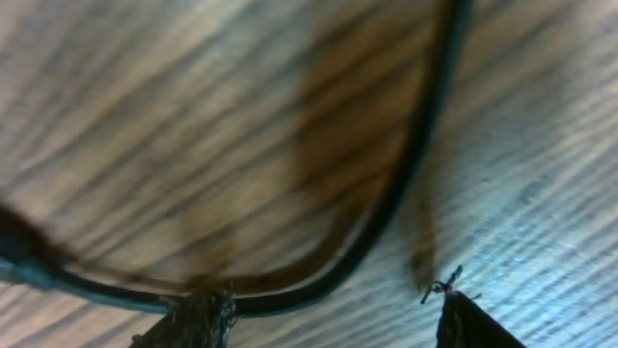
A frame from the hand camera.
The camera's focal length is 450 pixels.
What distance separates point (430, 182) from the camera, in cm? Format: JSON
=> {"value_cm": 9.6}
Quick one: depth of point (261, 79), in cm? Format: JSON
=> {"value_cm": 9.3}
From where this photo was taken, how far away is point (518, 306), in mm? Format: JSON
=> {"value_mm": 105}
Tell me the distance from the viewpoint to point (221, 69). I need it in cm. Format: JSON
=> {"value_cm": 9.3}
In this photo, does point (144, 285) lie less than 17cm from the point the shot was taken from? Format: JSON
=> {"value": true}
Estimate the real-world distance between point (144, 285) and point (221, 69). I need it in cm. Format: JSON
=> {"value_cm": 5.9}
